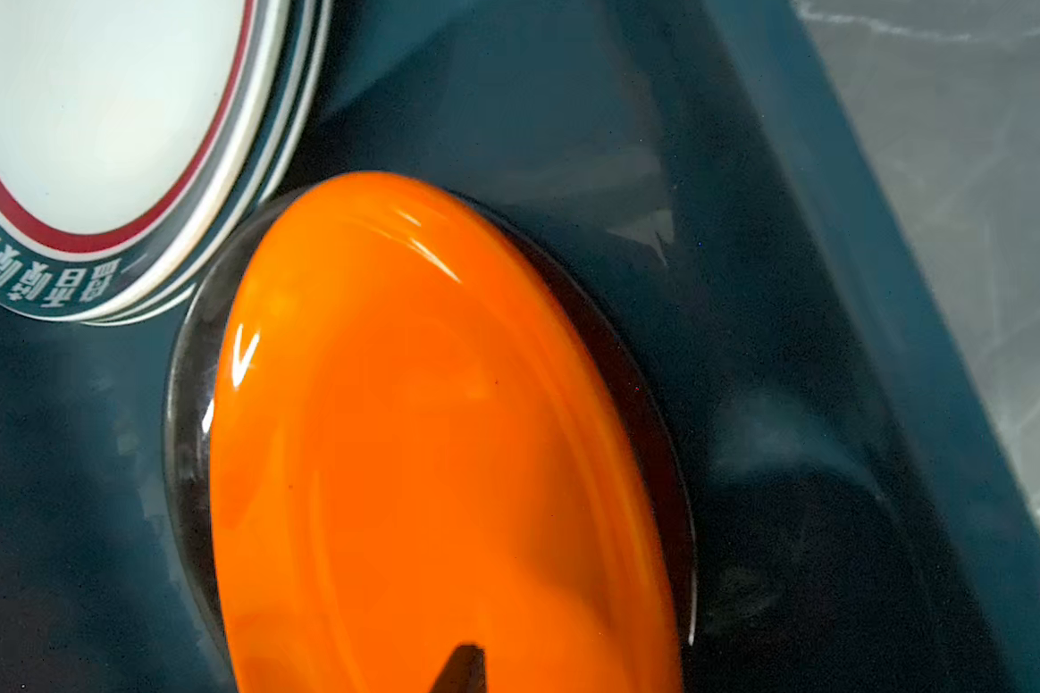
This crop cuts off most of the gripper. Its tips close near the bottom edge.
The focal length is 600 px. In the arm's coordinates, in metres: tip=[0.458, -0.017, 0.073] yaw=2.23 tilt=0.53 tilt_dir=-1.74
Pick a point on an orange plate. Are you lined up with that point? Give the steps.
Orange plate: pixel (428, 492)
Going straight down, the gripper lands at: (650, 536)
Error right in the picture ~ -0.039 m
Error up in the picture ~ 0.016 m
Picture right, in the arm's axes = (cos(yaw), sin(yaw)) = (cos(2.23), sin(2.23)) = (-0.612, 0.790)
Picture up, in the arm's axes = (-sin(yaw), cos(yaw)) = (-0.790, -0.612)
Move = error right * picture right + error up * picture up = -0.039 * (-0.612, 0.790) + 0.016 * (-0.790, -0.612) = (0.011, -0.041) m
New position = tip + move = (0.458, -0.017) + (0.011, -0.041) = (0.469, -0.058) m
Length of the move = sqrt(0.011**2 + (-0.041)**2) = 0.042 m
Lined up (within 0.02 m)? 0.042 >= 0.02, so no
